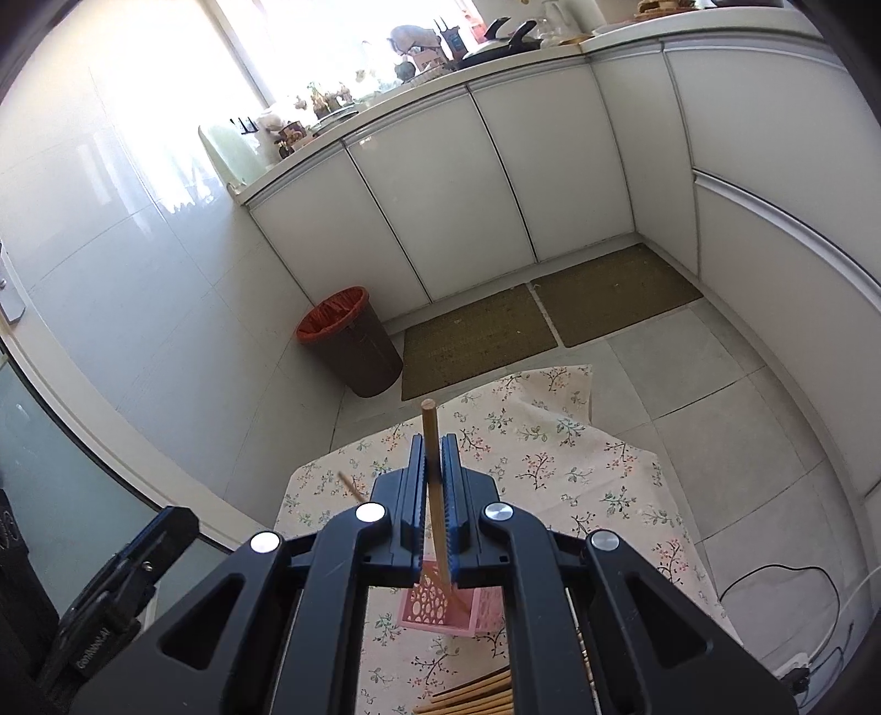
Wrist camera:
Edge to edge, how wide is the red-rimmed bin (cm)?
21.9

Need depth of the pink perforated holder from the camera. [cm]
26.9

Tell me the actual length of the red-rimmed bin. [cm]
37.2

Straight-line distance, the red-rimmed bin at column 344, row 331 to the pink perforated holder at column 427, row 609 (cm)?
79.7

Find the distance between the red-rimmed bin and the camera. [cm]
94.8

